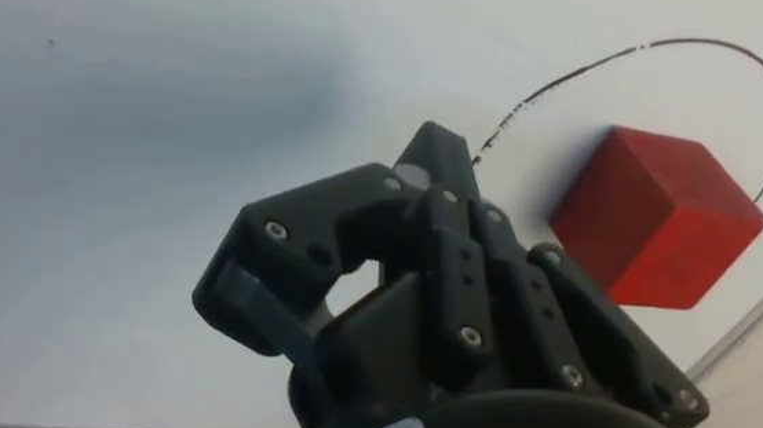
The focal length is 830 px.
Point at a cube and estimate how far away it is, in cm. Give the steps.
Pixel: (656, 219)
Edge pixels: (589, 155), (715, 280)
Span in pixels = sqrt((715 - 589)**2 + (280 - 155)**2) = 177 px
Physical span ~ 7.1 cm
Depth = focal length * physical span / span in pixels = 830 * 7.1 / 177 = 33.3 cm
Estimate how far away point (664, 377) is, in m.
0.158
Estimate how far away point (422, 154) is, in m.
0.218
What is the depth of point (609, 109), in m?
0.340
